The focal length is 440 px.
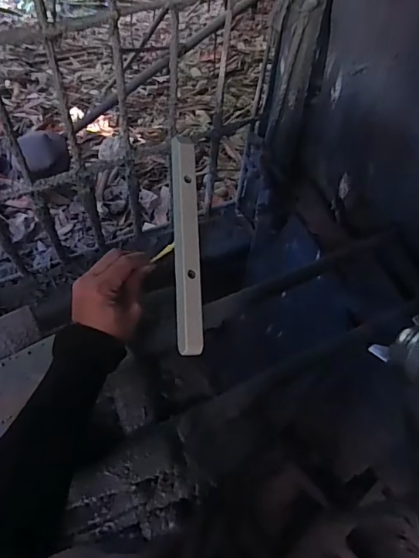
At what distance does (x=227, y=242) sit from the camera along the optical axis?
1.309 m

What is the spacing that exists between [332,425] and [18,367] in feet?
3.326

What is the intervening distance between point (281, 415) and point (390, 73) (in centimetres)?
101.2

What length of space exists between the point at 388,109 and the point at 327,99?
0.147 metres

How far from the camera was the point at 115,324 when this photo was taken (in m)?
0.442

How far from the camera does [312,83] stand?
872mm

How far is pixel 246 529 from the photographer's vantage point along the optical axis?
133.8 centimetres

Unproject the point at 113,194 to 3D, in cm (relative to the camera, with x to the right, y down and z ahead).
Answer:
(-50.8, -44.5, 228.3)

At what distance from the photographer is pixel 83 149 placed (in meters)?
2.568

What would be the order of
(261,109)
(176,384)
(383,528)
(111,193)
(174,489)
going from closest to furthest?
1. (174,489)
2. (176,384)
3. (261,109)
4. (383,528)
5. (111,193)

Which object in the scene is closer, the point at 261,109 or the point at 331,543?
the point at 261,109

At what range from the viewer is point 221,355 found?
4.640 feet

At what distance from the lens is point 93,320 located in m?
0.440

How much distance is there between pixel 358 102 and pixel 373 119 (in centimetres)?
4.1

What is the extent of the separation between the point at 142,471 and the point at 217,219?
81.9cm

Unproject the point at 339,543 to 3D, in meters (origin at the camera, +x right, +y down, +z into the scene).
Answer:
(0.340, 0.693, 1.243)

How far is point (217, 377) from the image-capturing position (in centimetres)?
141.7

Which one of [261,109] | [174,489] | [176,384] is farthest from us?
[261,109]

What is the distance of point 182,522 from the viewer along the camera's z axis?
0.606m

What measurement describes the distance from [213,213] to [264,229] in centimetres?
16.8

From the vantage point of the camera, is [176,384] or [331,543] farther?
[331,543]

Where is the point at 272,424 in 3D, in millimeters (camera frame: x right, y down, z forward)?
(188, 435, 1388)

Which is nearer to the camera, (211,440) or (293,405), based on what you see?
(211,440)
